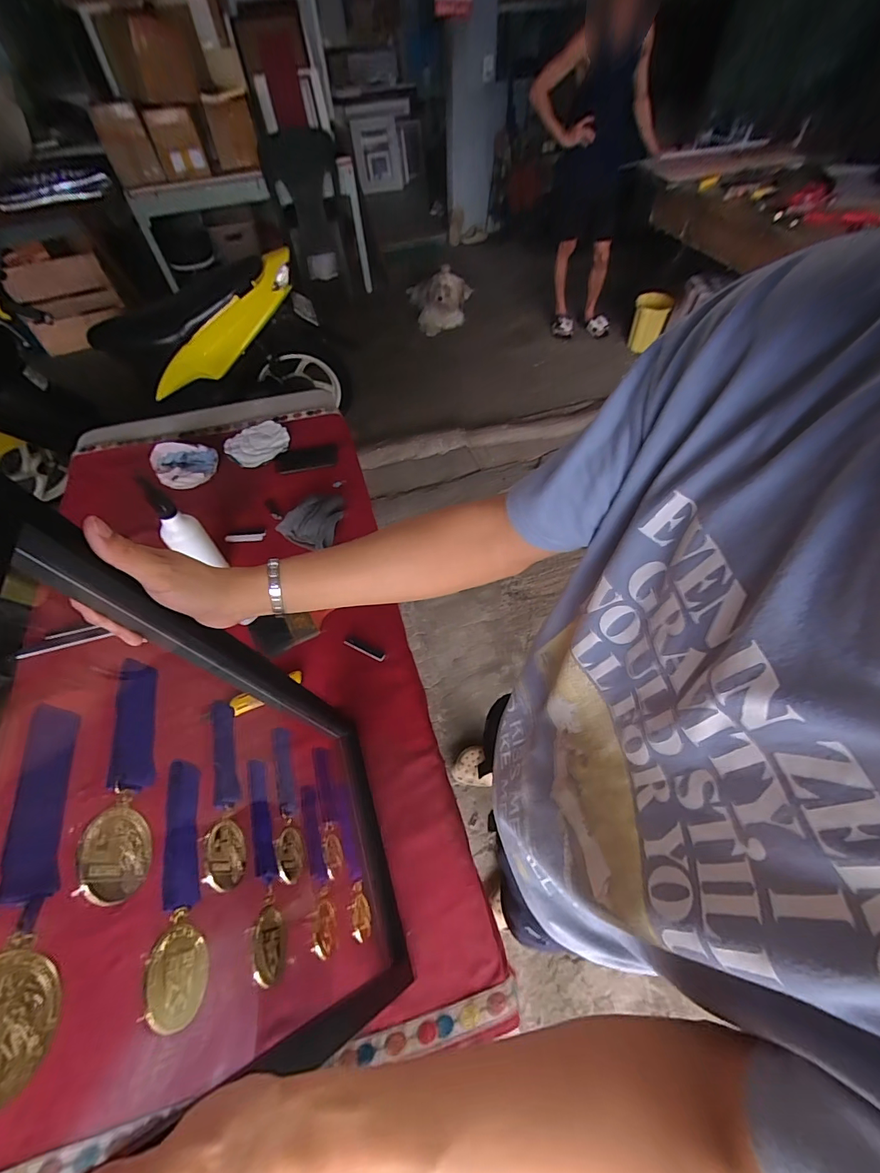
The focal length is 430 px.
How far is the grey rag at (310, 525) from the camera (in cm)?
96.6
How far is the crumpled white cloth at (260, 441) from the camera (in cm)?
114.9
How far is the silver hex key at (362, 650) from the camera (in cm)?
78.7
